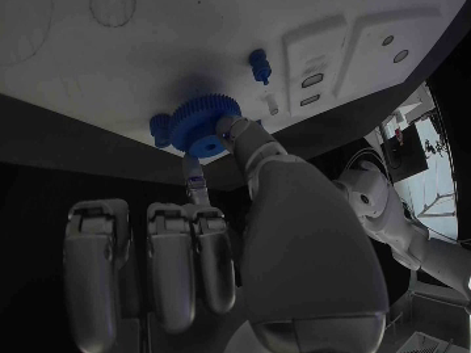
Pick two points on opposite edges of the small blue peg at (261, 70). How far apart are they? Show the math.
Real size ≈ 2.2 cm
Opposite edges: (255, 51), (266, 84)
Size in pixels = √((266 − 255)² + (84 − 51)²) = 35 px
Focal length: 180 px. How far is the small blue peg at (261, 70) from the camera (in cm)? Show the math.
Depth = focal length × real size ÷ size in pixels = 180 × 2.2 ÷ 35 = 11.3 cm
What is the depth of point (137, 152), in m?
0.196
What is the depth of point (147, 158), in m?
0.219
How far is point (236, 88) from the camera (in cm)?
15.1
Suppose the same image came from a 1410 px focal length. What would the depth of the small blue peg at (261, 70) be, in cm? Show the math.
Depth = focal length × real size ÷ size in pixels = 1410 × 2.2 ÷ 35 = 88.6 cm
